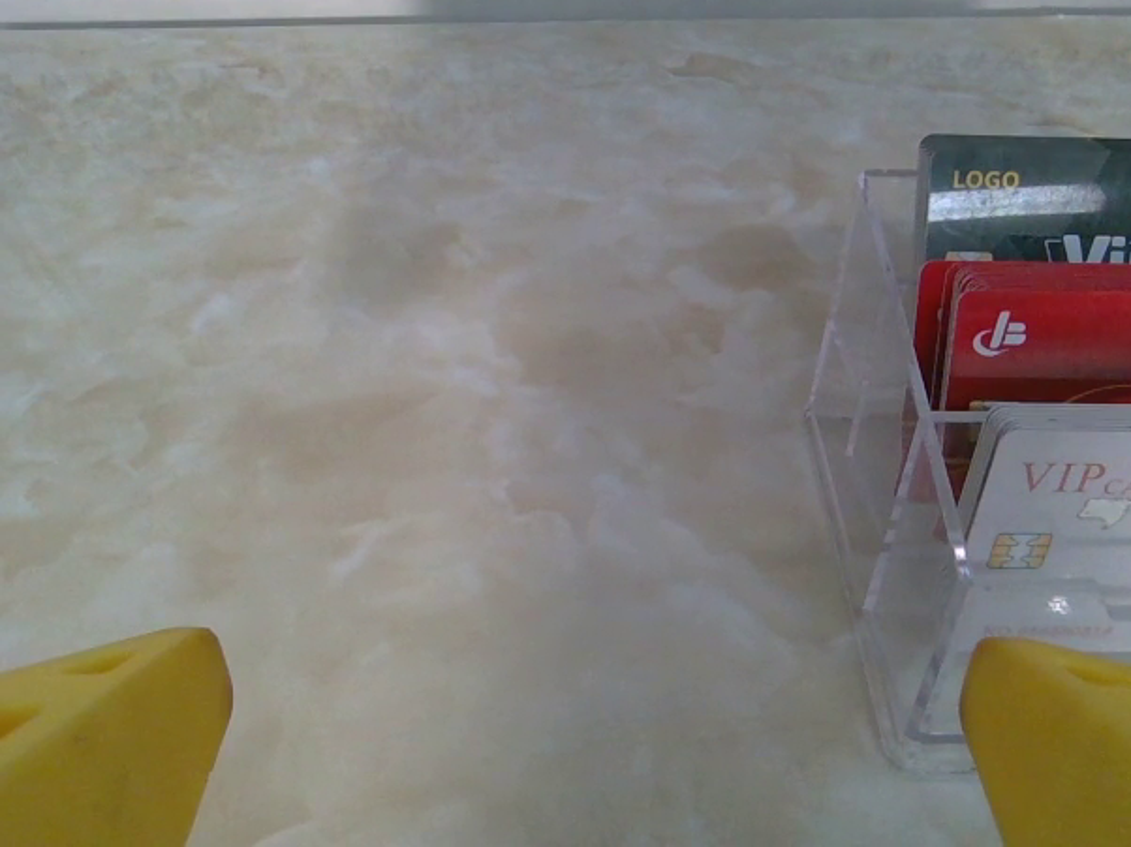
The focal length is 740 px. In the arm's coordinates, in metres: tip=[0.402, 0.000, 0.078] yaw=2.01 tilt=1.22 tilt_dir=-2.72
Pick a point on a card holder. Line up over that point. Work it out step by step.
Card holder: pixel (868, 415)
Where the gripper would land: (577, 816)
Gap right in the image ≈ 0.080 m
Gap up in the image ≈ 0.102 m
Image right, in the arm's axes = (cos(yaw), sin(yaw)) = (cos(2.01), sin(2.01)) = (-0.425, 0.905)
Image up, in the arm's axes = (-sin(yaw), cos(yaw)) = (-0.905, -0.425)
Move = gap right · image right + gap up · image up = 0.080 · (-0.425, 0.905) + 0.102 · (-0.905, -0.425) = (-0.126, 0.029) m
Target = tip + move = (0.402, 0.000) + (-0.126, 0.029) = (0.276, 0.029) m
Distance to move = √((-0.126)² + 0.029²) = 0.129 m
Lined up before moving (within 0.02 m)? 0.129 ≥ 0.02, so no
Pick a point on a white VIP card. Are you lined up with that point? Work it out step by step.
White VIP card: pixel (1090, 509)
Where the gripper would land: (577, 816)
Gap right in the image ≈ 0.095 m
Gap up in the image ≈ 0.042 m
Image right, in the arm's axes = (cos(yaw), sin(yaw)) = (cos(2.01), sin(2.01)) = (-0.425, 0.905)
Image up, in the arm's axes = (-sin(yaw), cos(yaw)) = (-0.905, -0.425)
Move = gap right · image right + gap up · image up = 0.095 · (-0.425, 0.905) + 0.042 · (-0.905, -0.425) = (-0.078, 0.068) m
Target = tip + move = (0.402, 0.000) + (-0.078, 0.068) = (0.324, 0.068) m
Distance to move = √((-0.078)² + 0.068²) = 0.103 m
Lined up (within 0.02 m)? 0.103 ≥ 0.02, so no
